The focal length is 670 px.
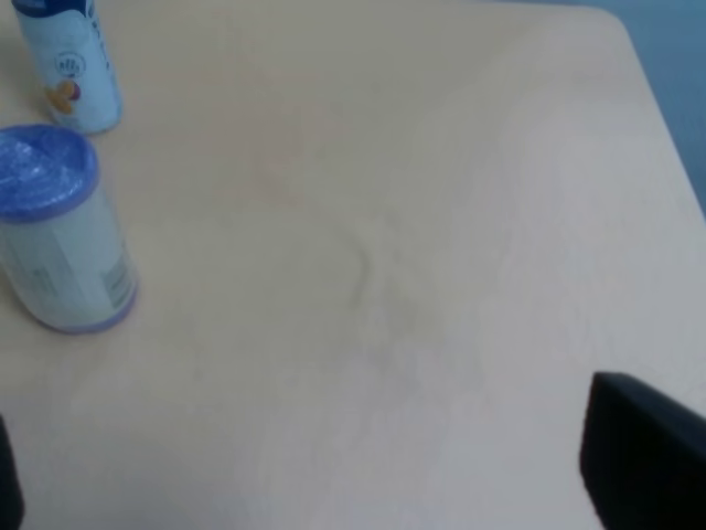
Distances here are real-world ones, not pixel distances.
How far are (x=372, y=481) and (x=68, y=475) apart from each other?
0.530 feet

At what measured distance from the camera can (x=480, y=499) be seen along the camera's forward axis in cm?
37.0

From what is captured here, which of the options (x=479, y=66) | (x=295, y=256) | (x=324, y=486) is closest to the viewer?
(x=324, y=486)

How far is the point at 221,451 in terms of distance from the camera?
375mm

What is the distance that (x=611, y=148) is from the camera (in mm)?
535

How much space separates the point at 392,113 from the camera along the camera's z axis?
1.775ft

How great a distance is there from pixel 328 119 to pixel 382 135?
0.045 metres

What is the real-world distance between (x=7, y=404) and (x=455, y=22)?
473 millimetres

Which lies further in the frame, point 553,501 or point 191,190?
point 191,190

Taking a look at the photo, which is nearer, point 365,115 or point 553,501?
point 553,501

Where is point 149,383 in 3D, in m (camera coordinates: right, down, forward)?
(-0.122, 0.061, 0.396)

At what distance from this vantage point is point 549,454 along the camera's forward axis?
0.388 metres

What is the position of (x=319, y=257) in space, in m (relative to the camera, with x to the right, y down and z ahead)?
(-0.027, -0.014, 0.455)

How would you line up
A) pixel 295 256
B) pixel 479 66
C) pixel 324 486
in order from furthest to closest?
pixel 479 66
pixel 295 256
pixel 324 486

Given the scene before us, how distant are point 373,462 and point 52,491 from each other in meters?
0.170

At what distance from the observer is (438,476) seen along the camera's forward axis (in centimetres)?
37.6

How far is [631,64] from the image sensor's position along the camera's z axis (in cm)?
59.6

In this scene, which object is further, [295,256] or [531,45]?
[531,45]

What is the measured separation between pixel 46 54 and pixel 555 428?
397 millimetres

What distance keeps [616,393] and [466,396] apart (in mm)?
299

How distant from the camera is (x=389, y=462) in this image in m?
0.378

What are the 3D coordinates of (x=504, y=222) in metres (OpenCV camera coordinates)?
(0.104, -0.041, 0.484)

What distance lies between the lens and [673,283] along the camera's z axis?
463 millimetres
